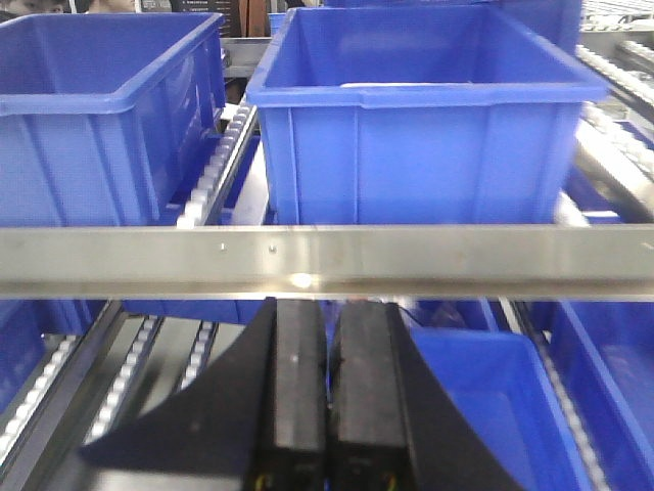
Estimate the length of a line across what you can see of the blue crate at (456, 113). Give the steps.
True size: about 31.7 cm
Edges: (260, 115), (579, 113)
Size in pixels = sqrt((579 - 260)^2 + (115 - 113)^2) = 319 px
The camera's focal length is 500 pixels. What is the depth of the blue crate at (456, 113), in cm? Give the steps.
Distance = focal length * true size / size in pixels = 500 * 31.7 / 319 = 49.7 cm
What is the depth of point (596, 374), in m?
0.862
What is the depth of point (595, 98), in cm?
48.3
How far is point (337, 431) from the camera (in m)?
0.080
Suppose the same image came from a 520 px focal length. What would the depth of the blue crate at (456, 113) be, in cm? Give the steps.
Distance = focal length * true size / size in pixels = 520 * 31.7 / 319 = 51.7 cm
